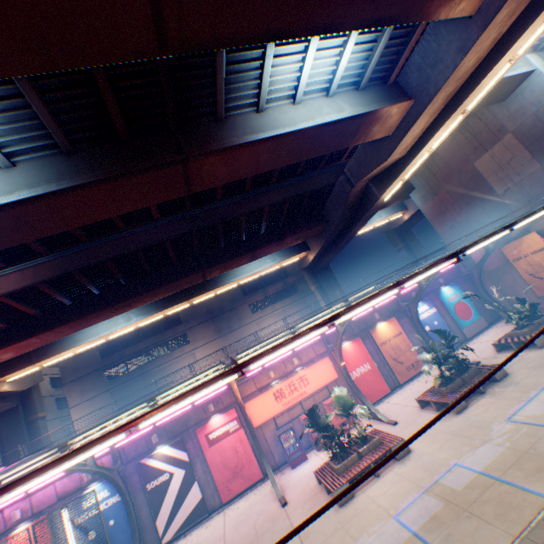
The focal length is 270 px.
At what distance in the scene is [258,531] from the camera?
39.3 ft

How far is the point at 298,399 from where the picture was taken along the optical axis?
18344 millimetres

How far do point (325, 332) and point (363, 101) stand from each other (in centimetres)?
1405

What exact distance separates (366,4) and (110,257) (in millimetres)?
16007

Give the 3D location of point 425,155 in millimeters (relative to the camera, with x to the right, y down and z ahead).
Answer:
(8972, -6835, 15906)

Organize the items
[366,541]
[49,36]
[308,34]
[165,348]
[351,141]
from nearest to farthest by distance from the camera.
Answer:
[49,36]
[308,34]
[366,541]
[351,141]
[165,348]

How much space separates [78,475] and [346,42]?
2480 centimetres

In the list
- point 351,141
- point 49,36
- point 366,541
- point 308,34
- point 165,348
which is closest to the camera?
point 49,36

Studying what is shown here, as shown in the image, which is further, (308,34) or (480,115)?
(480,115)

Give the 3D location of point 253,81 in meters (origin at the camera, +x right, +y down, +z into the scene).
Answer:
(-0.68, -7.06, 10.06)

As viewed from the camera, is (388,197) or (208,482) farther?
(388,197)

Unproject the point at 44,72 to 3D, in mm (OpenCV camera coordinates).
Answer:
(-4888, -4285, 5848)

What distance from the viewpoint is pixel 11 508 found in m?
14.3

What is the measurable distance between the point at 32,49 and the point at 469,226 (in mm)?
28006

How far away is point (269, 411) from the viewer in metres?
17.8

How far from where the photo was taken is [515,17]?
9.99 m

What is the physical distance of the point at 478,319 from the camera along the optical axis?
23.1 meters

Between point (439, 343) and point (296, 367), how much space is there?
9107mm

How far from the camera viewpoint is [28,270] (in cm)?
1477

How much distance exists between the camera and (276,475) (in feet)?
53.9

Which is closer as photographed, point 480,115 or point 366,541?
point 366,541

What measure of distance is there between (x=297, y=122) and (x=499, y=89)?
1438 centimetres

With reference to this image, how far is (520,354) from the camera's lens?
15.6 meters
